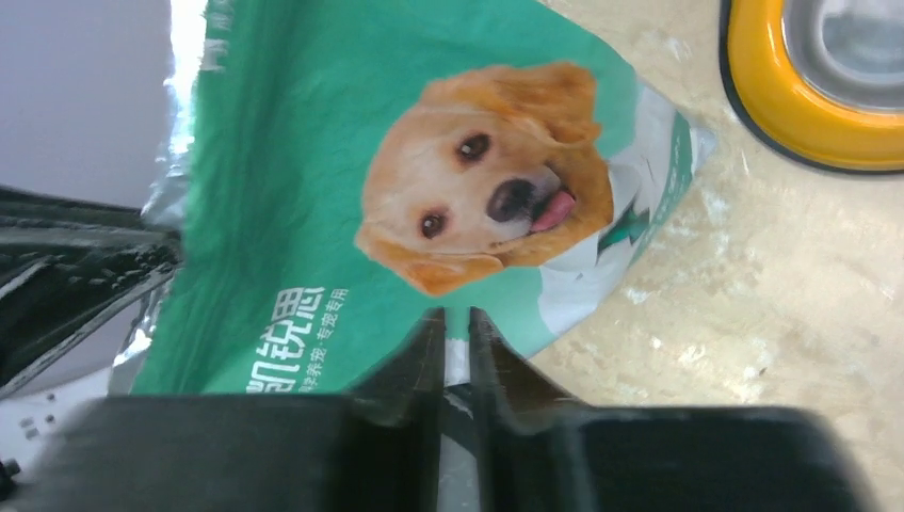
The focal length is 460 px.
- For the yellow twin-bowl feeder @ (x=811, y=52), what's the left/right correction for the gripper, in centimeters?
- Approximately 24.2 centimeters to the right.
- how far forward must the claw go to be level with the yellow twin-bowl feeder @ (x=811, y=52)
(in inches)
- The yellow twin-bowl feeder @ (x=811, y=52): 9.2 inches.
